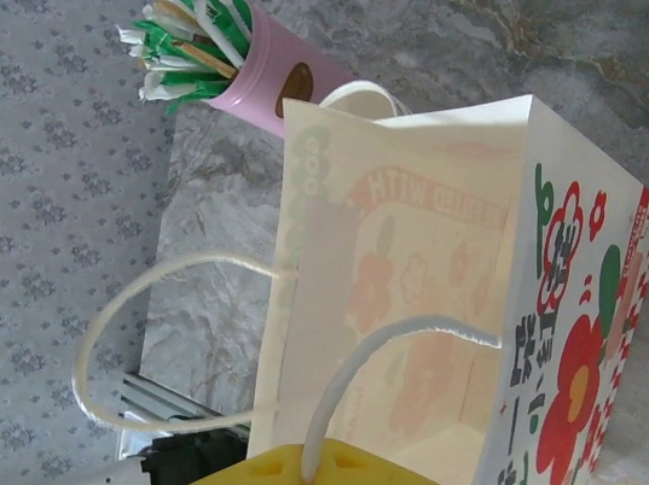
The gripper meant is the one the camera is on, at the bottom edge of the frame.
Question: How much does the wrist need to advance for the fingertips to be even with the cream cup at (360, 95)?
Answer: That'd be 30.8 centimetres.

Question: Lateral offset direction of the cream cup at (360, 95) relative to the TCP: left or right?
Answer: It's right for the cream cup at (360, 95).

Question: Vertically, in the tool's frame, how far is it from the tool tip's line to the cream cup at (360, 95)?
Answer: Offset is 5.2 centimetres up.

